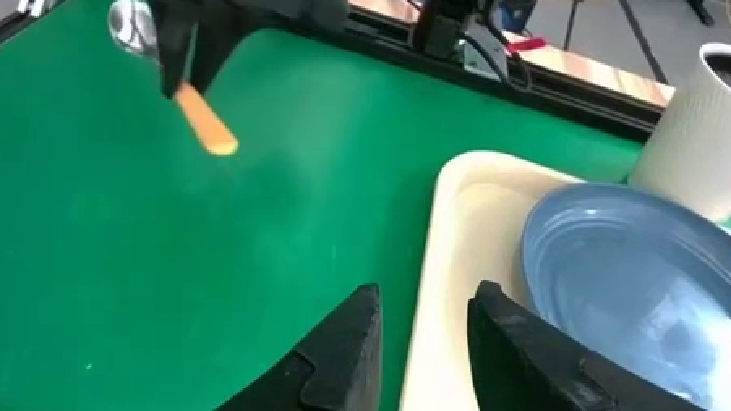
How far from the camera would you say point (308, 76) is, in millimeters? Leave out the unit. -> 534
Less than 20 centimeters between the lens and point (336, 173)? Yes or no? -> no
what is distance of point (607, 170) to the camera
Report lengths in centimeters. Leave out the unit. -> 53.9
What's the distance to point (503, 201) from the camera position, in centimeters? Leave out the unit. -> 45.7
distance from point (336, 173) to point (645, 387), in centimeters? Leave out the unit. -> 38.6
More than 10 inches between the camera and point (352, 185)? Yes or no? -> yes
